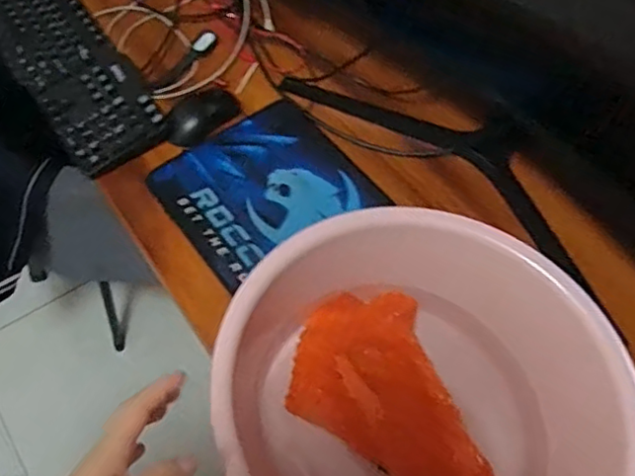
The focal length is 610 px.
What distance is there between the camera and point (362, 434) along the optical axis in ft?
2.023

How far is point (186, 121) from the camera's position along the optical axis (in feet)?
2.628

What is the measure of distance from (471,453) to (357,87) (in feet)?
1.666

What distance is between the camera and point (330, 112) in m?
0.865

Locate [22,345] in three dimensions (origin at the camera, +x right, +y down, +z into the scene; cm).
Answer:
(-70.2, 25.4, 135.1)

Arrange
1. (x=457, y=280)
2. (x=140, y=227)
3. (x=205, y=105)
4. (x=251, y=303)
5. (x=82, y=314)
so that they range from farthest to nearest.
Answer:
(x=82, y=314)
(x=205, y=105)
(x=140, y=227)
(x=457, y=280)
(x=251, y=303)

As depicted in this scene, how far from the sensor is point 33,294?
1507mm

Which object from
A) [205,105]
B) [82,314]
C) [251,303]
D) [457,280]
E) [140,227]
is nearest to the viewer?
[251,303]

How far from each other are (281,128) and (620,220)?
1.363 feet

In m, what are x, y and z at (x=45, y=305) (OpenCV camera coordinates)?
(-0.697, 0.173, 1.468)

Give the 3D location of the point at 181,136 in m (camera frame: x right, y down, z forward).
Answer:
(-0.184, -0.135, 0.795)

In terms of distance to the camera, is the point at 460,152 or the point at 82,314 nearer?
the point at 460,152

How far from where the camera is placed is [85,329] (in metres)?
1.405

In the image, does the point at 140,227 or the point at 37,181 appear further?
the point at 37,181

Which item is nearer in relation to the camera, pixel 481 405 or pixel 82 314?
pixel 481 405

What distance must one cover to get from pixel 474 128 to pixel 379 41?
195 mm

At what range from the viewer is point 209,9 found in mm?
931

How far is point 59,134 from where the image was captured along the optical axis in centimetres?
76.8

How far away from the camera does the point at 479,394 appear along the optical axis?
65.6 cm

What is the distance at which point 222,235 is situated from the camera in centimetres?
74.5

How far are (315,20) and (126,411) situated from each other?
703 mm

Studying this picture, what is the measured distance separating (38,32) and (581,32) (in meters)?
0.718

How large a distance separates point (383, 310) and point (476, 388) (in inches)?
4.70
